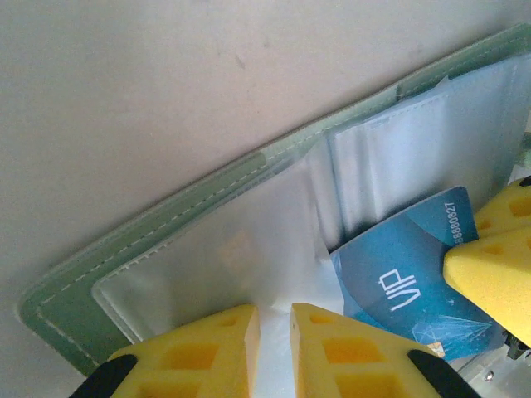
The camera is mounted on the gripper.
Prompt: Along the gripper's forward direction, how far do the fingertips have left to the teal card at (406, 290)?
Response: 20 mm

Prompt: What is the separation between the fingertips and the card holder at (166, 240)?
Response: 40 mm

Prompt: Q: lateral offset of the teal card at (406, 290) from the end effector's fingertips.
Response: 48 mm to the right

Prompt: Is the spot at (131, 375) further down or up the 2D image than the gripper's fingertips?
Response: down

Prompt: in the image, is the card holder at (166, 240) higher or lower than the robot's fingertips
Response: higher

